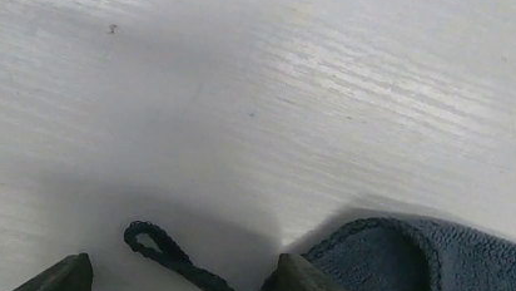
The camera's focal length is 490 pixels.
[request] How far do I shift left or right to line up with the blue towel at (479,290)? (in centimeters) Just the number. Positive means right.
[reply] 10.0
